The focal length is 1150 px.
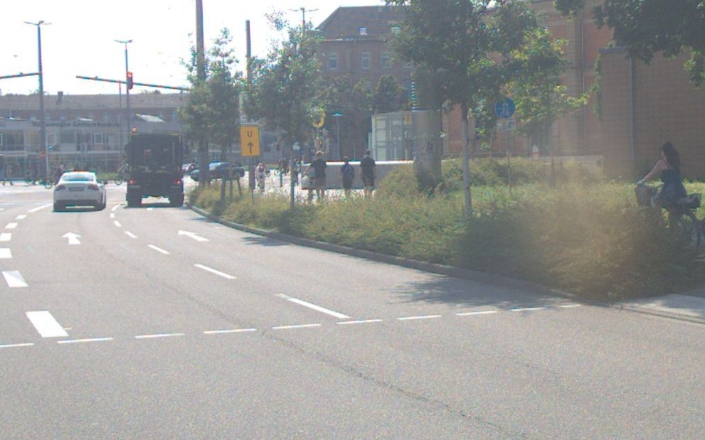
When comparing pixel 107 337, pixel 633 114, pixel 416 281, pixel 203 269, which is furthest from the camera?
pixel 633 114

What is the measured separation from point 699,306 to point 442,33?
274 inches

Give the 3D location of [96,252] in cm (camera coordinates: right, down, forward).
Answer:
(-517, 62, 2392)

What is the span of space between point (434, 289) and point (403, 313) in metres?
2.56

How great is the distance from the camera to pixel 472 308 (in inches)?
519

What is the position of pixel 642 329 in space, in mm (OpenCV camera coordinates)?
(2834, 1024, 11091)

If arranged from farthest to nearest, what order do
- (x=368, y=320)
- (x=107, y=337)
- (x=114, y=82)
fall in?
(x=114, y=82) > (x=368, y=320) > (x=107, y=337)

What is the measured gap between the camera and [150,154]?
166ft

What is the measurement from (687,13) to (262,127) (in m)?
15.9

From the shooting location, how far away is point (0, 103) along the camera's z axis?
5789cm

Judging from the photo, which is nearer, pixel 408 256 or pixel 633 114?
pixel 408 256

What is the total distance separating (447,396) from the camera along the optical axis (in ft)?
26.7

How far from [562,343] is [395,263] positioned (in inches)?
372

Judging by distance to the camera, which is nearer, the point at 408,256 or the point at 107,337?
the point at 107,337

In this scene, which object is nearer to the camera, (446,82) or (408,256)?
(446,82)

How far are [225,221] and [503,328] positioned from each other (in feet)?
80.0

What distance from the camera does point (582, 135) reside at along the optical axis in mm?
71515

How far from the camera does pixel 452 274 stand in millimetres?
17292

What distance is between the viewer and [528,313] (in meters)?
12.7

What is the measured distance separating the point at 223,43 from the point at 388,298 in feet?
92.1

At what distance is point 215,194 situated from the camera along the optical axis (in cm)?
4361

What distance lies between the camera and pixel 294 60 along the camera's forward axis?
28.8m

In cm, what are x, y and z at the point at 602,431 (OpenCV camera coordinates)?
(150, 121, 685)
